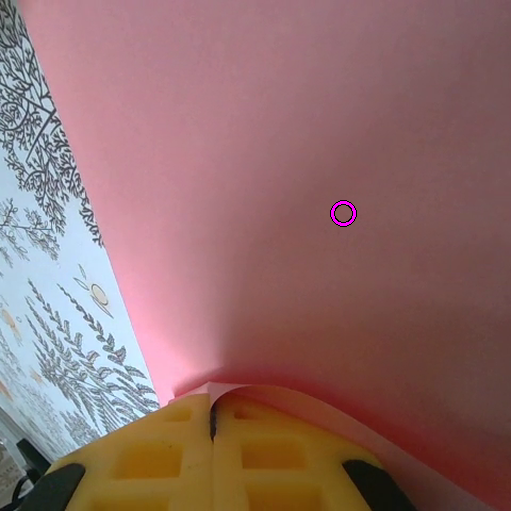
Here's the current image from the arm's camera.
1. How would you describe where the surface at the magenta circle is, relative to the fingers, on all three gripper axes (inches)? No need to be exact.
Right 1 inch, up 2 inches, back 1 inch
